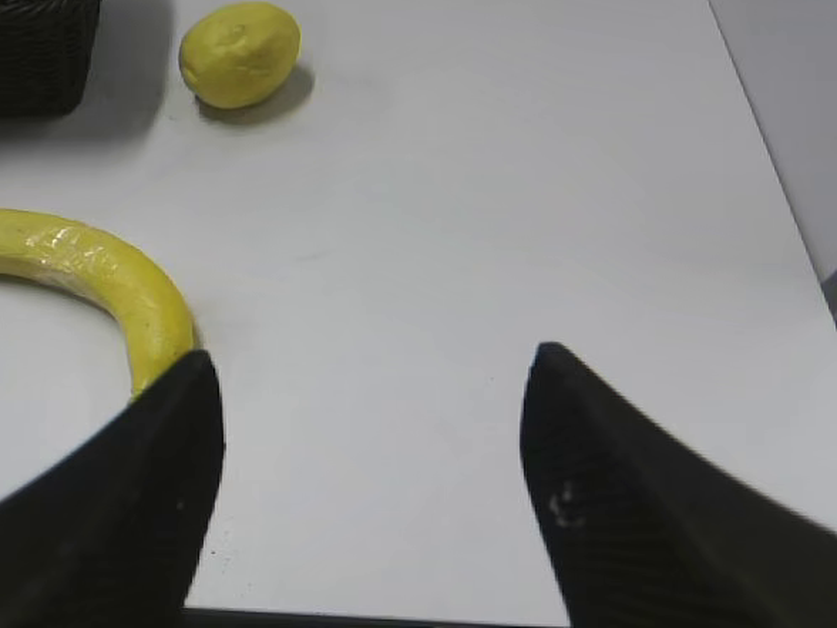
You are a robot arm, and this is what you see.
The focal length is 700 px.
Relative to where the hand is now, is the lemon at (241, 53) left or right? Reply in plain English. In this image, the lemon at (241, 53) sits on the gripper's left.
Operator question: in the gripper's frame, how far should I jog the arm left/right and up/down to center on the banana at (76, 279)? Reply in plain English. Aligning the claw with the banana at (76, 279) in the end effector's frame takes 15.7 cm left and 9.1 cm down.
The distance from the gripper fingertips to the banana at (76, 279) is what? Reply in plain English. The separation between the fingertips and the banana at (76, 279) measures 30.3 cm.
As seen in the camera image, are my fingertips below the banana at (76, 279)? Yes.
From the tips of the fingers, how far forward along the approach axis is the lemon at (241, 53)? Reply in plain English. Measured along the approach axis, the fingertips are short of the lemon at (241, 53) by 38.6 cm.
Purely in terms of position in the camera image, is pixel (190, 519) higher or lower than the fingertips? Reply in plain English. In the camera image, pixel (190, 519) appears lower than the fingertips.
